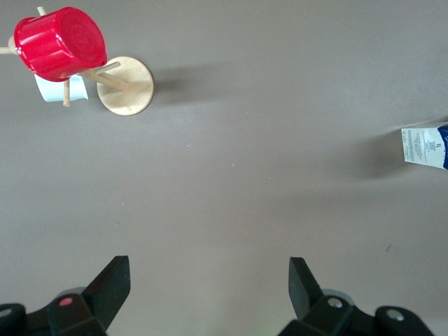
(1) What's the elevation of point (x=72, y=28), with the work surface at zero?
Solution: 28.9 cm.
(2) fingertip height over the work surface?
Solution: 44.5 cm.
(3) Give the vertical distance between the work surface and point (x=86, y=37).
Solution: 27.4 cm.
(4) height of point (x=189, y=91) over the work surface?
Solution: 0.0 cm.
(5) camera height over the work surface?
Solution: 59.7 cm.
